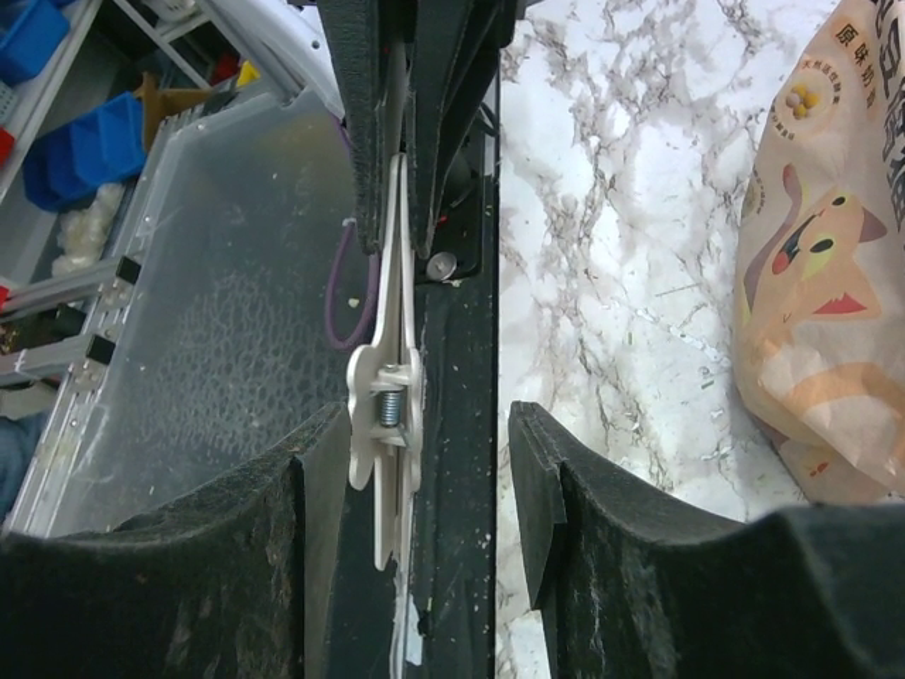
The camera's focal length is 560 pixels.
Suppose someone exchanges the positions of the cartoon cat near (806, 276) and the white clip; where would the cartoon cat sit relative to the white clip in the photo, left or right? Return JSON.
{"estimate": "left"}
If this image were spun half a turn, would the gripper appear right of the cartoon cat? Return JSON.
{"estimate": "yes"}
